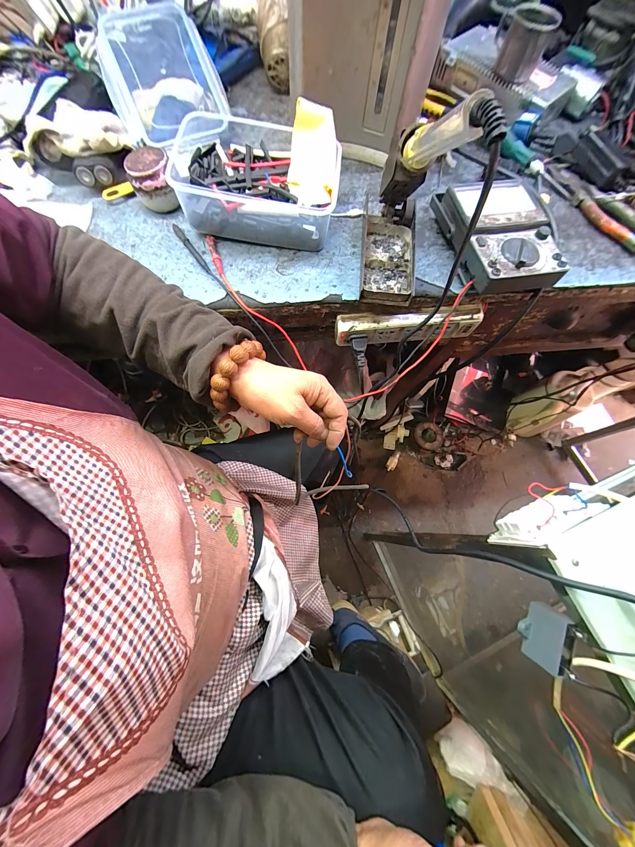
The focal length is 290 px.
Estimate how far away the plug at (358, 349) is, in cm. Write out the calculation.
Endpoints: (358, 335), (358, 368)
Actual size ≈ 4.9 cm
Apparent size = 368 - 335 = 33 px
Depth = focal length * actual size / apparent size = 290 * 4.9 / 33 = 43.1 cm
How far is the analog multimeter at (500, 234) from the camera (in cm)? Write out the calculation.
Endpoints: (475, 183), (529, 291)
Actual size ≈ 16.5 cm
Apparent size = sqrt((529 - 475)^2 + (291 - 183)^2) = 121 px
Depth = focal length * actual size / apparent size = 290 * 16.5 / 121 = 39.5 cm
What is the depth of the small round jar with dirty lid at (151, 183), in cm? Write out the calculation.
Endpoints: (142, 146), (159, 213)
Actual size ≈ 9.5 cm
Apparent size = sqrt((159 - 142)^2 + (213 - 146)^2) = 69 px
Depth = focal length * actual size / apparent size = 290 * 9.5 / 69 = 39.9 cm
